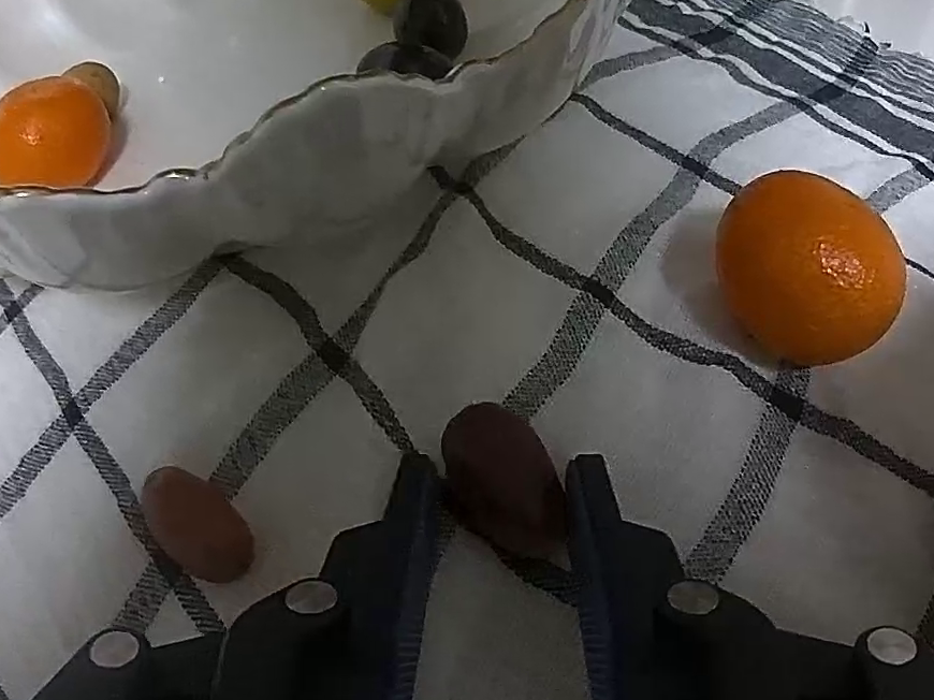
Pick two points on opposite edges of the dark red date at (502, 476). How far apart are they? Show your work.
Actual size ≈ 3.0 cm
Edge pixels: (493, 403), (513, 558)
Apparent size = √((513 − 493)² + (558 − 403)²) = 156 px
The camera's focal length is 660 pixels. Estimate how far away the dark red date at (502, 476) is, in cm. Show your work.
Depth = focal length × actual size ÷ apparent size = 660 × 3.0 ÷ 156 = 12.7 cm
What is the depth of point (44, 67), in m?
0.216
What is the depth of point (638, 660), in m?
0.070
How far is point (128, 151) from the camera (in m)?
0.193
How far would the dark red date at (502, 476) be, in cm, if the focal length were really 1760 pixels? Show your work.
Depth = focal length × actual size ÷ apparent size = 1760 × 3.0 ÷ 156 = 33.8 cm
